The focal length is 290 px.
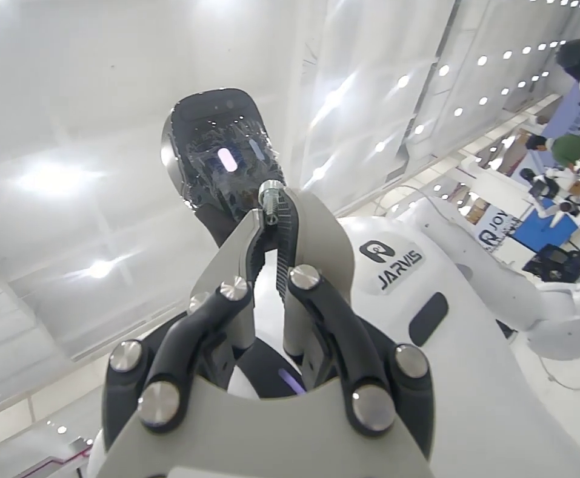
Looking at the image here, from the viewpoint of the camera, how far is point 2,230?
3165 mm

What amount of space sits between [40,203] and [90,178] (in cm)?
69.0

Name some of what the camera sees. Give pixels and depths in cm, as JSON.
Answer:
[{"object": "ceiling", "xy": [46, 83], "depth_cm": 269.6}]

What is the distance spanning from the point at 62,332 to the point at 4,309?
1.129 m

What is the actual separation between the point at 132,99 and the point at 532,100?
9432 millimetres

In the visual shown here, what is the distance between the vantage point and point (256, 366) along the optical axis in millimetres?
276

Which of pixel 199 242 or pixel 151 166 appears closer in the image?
pixel 151 166

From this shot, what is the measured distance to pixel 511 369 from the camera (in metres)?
0.320

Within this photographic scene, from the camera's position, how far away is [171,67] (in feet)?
10.766

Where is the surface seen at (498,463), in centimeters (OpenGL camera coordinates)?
(18.0, -19.4, -26.7)

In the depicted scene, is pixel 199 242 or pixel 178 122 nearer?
pixel 178 122

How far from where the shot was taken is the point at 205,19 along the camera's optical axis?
312.1 cm

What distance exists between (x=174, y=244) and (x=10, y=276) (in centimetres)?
231.3

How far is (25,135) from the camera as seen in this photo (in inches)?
112.76

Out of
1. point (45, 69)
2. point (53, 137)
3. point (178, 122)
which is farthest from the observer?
point (53, 137)

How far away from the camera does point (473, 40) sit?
539.3cm

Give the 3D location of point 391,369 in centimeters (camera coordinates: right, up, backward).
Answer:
(2.5, -3.1, -7.4)

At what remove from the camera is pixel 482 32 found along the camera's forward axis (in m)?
5.433
